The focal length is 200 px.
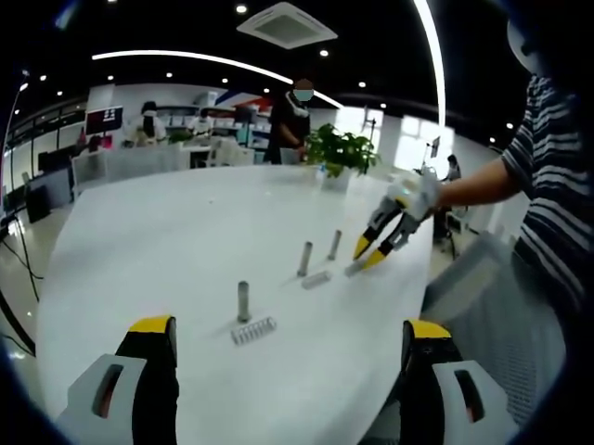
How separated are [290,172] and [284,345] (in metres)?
1.151

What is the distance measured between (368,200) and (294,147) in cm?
97.6

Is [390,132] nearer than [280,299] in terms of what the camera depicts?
No

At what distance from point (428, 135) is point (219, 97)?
209.04 inches

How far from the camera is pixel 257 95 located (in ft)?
14.835

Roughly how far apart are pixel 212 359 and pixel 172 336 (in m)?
0.107

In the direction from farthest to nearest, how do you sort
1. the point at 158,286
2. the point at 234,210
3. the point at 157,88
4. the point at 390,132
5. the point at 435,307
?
the point at 390,132 → the point at 157,88 → the point at 234,210 → the point at 435,307 → the point at 158,286

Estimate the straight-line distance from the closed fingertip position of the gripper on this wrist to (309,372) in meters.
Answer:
0.101

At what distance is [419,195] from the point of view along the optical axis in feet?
0.786

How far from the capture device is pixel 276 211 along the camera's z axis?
0.557m

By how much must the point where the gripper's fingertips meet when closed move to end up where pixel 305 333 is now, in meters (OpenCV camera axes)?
(0.010, 0.065, 0.096)

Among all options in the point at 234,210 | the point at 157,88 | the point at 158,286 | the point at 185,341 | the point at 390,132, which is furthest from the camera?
the point at 390,132

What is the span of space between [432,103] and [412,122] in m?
0.842

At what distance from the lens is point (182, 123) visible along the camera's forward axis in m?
3.610

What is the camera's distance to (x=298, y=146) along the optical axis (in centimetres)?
159.4

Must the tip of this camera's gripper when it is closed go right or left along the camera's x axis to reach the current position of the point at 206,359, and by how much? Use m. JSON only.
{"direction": "left", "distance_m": 0.094}

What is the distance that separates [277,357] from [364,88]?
5285 mm

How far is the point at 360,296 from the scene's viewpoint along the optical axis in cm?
28.4

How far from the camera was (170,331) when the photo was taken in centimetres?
8.1

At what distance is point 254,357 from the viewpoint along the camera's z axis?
0.172m

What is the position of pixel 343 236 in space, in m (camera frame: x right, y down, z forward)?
(0.121, 0.017, 0.472)

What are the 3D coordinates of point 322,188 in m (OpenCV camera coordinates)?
(0.137, -0.202, 0.944)

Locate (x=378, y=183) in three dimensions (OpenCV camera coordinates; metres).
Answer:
(0.720, -0.403, 1.555)

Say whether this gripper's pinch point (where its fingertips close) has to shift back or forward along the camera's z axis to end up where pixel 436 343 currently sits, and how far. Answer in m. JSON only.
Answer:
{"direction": "back", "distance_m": 0.049}

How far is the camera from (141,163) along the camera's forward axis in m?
0.800

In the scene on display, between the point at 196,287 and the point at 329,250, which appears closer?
the point at 196,287

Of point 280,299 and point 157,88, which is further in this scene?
point 157,88
